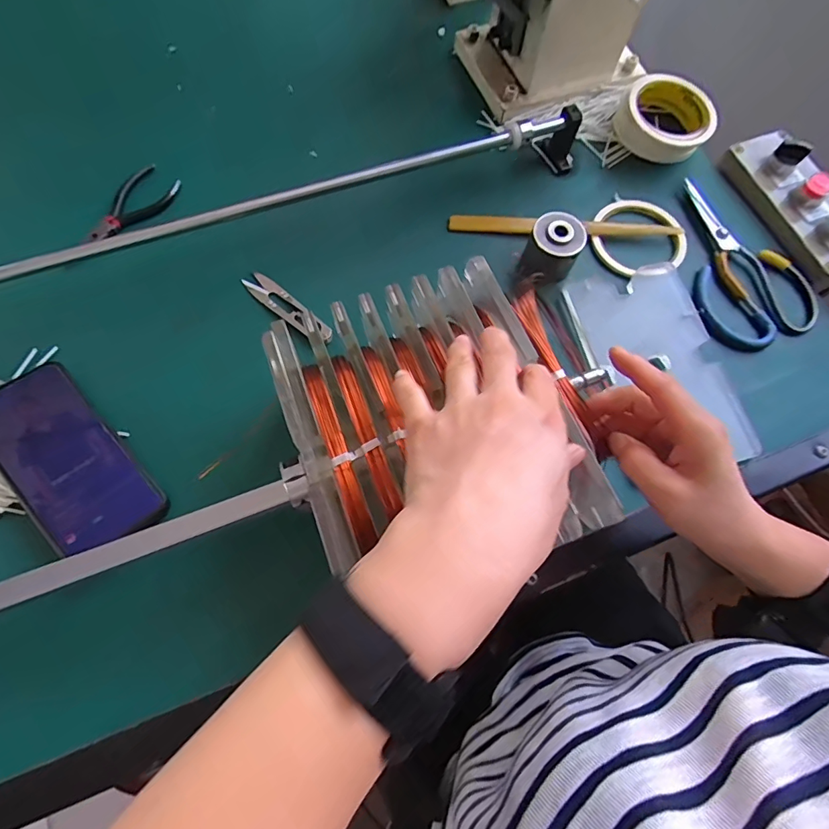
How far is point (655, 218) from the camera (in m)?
0.456
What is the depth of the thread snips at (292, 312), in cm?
43.2
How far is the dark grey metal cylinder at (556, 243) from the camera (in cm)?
43.2
